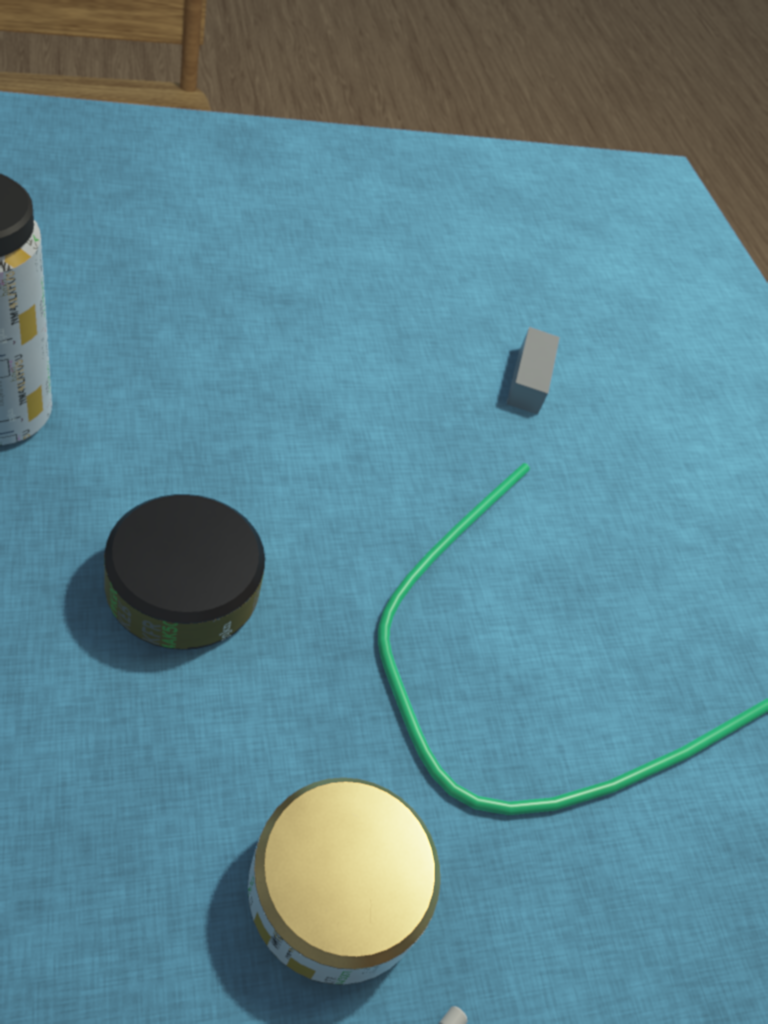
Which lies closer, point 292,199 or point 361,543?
point 361,543

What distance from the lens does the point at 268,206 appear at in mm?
786

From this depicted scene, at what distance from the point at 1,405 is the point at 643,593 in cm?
40.2

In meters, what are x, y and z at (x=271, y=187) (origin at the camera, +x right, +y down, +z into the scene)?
(-0.093, -0.268, 0.803)

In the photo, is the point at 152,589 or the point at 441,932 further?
the point at 152,589

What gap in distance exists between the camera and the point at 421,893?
433 millimetres

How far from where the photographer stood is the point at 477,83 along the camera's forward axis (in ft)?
9.384

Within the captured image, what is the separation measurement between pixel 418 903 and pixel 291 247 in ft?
1.674

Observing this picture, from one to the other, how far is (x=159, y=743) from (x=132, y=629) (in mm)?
63

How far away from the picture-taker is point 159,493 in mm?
583

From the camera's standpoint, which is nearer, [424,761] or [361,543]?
[424,761]

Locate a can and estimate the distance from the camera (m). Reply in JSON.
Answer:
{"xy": [343, 880], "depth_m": 0.429}

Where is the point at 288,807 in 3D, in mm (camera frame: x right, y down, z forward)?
(-44, 135, 444)

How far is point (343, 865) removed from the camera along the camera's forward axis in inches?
17.05

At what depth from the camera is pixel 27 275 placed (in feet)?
1.636

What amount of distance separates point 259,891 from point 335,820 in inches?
1.81

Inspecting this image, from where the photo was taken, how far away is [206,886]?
0.449m

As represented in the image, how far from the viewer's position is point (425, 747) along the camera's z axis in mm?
509
